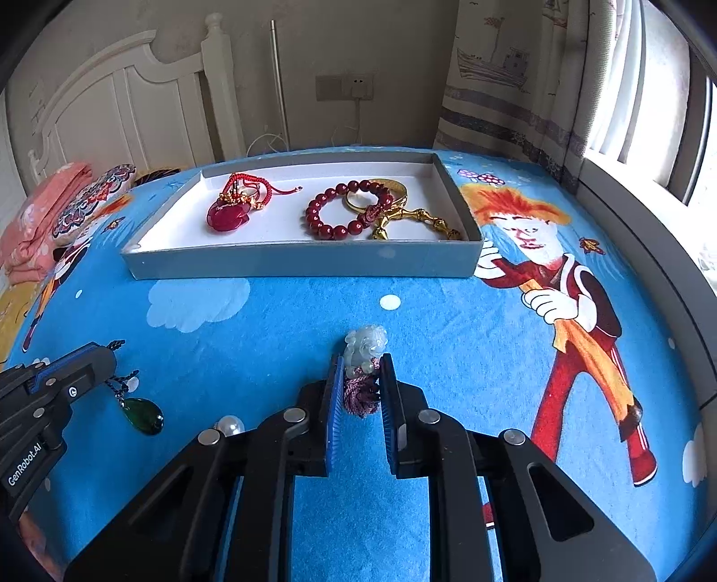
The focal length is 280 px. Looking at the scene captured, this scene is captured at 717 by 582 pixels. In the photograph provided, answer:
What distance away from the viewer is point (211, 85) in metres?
0.564

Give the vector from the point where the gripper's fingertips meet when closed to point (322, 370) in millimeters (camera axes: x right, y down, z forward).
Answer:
(-21, 3, 12)

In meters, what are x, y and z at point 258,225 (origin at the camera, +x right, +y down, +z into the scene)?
(-0.091, -0.064, 0.232)

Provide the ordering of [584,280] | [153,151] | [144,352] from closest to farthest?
[144,352] < [584,280] < [153,151]

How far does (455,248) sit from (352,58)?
802 mm

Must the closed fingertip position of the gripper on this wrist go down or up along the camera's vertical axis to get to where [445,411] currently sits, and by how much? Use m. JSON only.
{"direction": "down", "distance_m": 0.021}

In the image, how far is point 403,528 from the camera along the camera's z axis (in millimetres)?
86

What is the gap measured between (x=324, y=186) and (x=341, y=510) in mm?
281

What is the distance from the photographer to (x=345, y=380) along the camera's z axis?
0.116 m

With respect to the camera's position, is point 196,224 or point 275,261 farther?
point 196,224

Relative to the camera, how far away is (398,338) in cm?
15.3

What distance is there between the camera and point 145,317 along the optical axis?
0.546 feet

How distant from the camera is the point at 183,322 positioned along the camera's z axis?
16.3 cm

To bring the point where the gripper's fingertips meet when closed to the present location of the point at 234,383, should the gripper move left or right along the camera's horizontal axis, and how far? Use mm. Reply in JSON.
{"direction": "left", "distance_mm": 70}

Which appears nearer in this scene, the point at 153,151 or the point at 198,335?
the point at 198,335

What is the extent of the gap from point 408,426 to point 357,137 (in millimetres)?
897

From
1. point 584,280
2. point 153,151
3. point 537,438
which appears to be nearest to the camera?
point 537,438

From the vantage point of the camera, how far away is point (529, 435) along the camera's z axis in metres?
0.109

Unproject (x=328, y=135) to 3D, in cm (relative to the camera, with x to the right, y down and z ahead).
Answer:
(-10.1, -51.9, 78.1)

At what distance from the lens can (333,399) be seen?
0.086 meters

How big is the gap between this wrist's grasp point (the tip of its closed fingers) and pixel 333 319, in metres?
0.044

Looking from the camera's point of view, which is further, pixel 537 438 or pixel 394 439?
pixel 537 438

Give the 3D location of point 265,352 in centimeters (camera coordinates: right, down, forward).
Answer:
(-5.4, 3.2, 14.9)

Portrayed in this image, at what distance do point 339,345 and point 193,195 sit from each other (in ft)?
0.885

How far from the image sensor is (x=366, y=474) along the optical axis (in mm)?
105

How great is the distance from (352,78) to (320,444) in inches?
35.46

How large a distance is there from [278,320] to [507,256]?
0.177m
